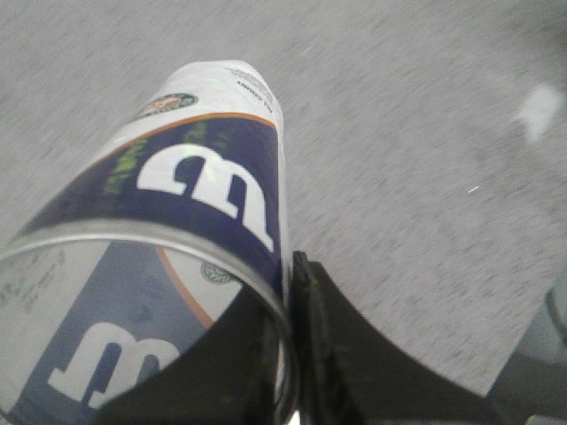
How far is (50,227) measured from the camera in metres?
0.091

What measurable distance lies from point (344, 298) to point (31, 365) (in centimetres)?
9.1

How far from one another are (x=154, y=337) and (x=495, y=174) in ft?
1.065

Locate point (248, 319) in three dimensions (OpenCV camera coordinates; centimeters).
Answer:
(-0.7, 2.5, 8.7)

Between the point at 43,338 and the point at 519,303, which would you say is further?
the point at 519,303

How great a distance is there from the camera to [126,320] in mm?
145

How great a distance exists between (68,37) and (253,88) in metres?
0.286

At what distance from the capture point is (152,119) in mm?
134

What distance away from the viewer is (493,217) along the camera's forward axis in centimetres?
35.7

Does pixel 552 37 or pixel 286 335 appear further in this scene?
pixel 552 37

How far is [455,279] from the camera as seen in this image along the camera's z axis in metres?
0.333

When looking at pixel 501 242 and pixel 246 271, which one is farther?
pixel 501 242

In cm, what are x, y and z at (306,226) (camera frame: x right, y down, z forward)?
(1.8, 2.6, 33.9)

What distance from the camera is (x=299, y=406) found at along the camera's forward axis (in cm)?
9.9

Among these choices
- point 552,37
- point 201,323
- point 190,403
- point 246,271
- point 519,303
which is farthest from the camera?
point 552,37

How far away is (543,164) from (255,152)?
1.118 feet

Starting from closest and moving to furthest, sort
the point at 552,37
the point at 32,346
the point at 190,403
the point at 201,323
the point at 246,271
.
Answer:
the point at 190,403
the point at 246,271
the point at 32,346
the point at 201,323
the point at 552,37

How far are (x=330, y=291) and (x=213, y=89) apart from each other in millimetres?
93

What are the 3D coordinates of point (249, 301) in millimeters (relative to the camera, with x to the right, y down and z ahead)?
(-8, 24, 96)

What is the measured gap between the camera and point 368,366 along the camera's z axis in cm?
6.9

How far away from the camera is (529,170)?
1.238 ft

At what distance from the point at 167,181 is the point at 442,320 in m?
0.277

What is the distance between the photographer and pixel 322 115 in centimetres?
37.9
